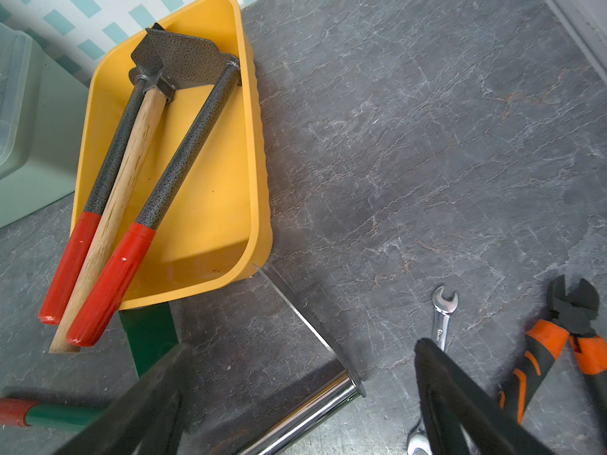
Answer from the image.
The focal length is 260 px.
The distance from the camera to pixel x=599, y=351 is 18.4 cm.
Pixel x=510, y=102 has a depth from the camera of 25.5 cm.
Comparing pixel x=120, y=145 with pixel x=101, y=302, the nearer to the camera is pixel x=101, y=302.
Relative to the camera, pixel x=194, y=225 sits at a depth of 33.3 cm.
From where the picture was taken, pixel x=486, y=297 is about 22.7 cm away.
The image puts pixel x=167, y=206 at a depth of 28.0 cm.
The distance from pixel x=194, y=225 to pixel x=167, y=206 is 5.7 cm.
